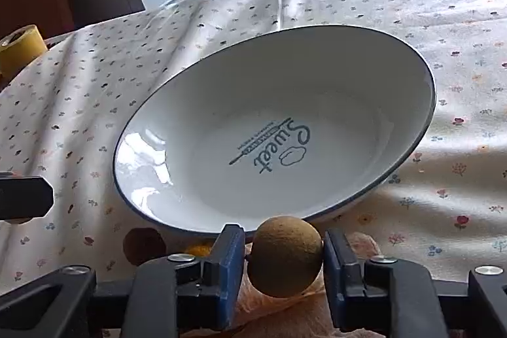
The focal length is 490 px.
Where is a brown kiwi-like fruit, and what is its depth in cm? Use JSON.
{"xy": [285, 259], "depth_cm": 13.3}
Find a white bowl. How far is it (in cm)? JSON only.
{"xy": [292, 121], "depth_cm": 33.7}
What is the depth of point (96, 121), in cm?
42.3
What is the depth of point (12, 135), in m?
0.46
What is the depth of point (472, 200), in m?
0.24
